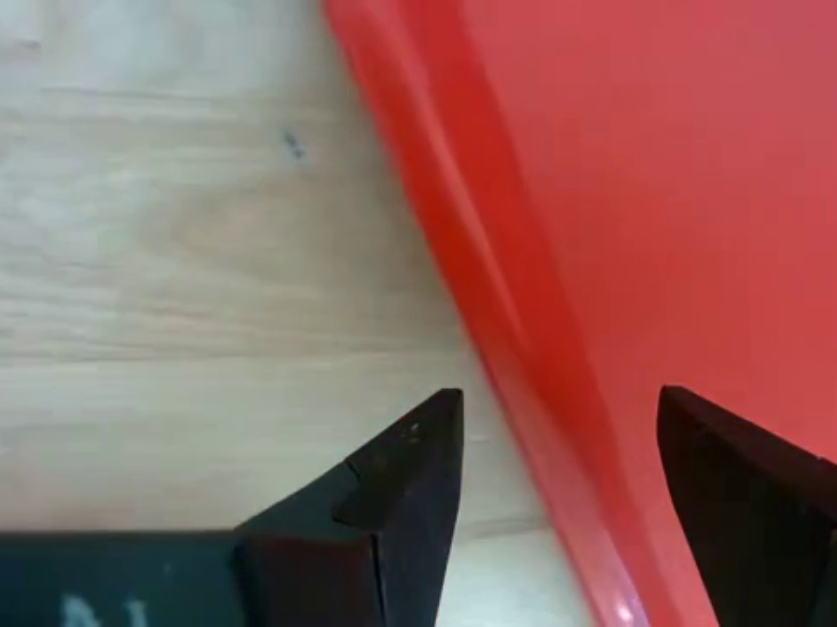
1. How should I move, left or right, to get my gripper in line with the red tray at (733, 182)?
right
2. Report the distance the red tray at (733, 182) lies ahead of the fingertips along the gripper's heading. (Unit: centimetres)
3.0
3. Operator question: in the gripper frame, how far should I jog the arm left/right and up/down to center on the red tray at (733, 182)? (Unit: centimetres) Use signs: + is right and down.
[4.0, -4.2]
